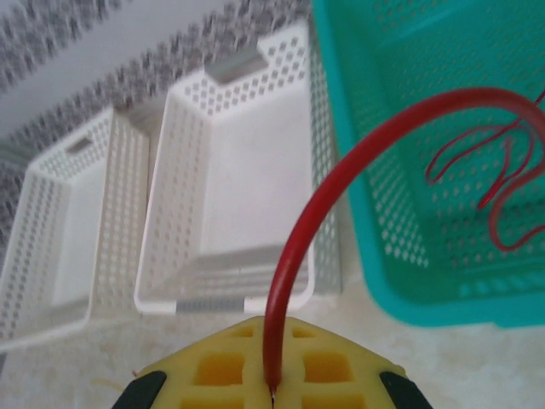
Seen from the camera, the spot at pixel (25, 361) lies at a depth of 56.7 centimetres.
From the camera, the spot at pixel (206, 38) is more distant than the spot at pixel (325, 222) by 14.5 centimetres.
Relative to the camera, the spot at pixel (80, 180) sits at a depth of 65.9 centimetres.
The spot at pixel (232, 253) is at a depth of 40.6 centimetres.
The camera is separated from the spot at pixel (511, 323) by 16.7 centimetres.
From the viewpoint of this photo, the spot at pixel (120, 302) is 43.0 centimetres away.
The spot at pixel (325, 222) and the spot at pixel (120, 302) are 29.5 centimetres apart.
